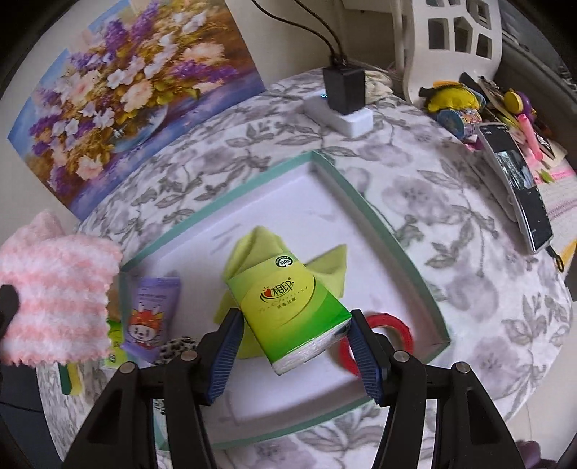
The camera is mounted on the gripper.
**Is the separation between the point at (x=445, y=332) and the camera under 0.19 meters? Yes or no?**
yes

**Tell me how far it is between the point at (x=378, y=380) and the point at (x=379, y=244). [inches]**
5.6 inches

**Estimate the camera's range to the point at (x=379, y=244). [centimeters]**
18.8 centimeters

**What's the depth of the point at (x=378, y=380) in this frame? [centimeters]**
6.7 centimeters

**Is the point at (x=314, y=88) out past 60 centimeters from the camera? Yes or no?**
no

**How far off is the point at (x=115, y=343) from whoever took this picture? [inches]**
8.0 inches

